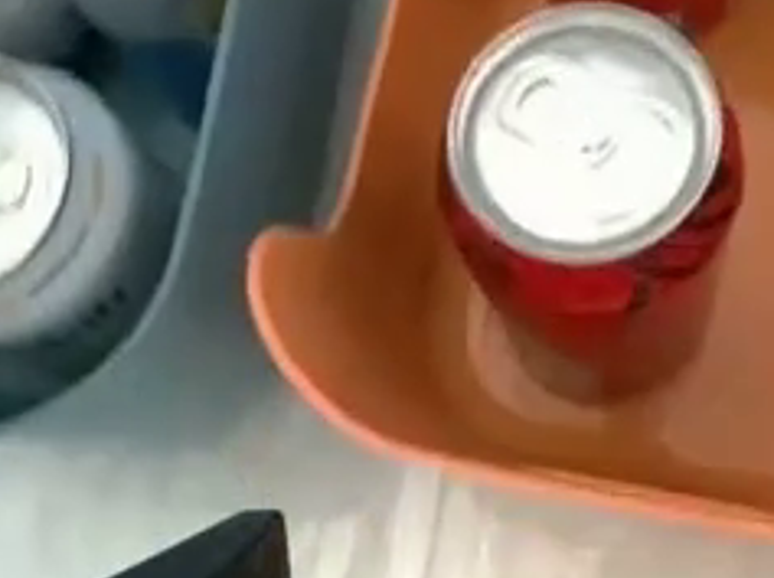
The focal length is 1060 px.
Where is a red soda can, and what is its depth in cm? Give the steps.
Location: (592, 151)
Edges: (466, 264), (737, 128)
Apparent size = sqrt((737 - 466)**2 + (264 - 128)**2) = 303 px
Physical size ~ 6.2 cm
Distance = focal length * physical size / apparent size = 1060 * 6.2 / 303 = 21.7 cm
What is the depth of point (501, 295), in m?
0.23
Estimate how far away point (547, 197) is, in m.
0.21
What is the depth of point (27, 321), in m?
0.23
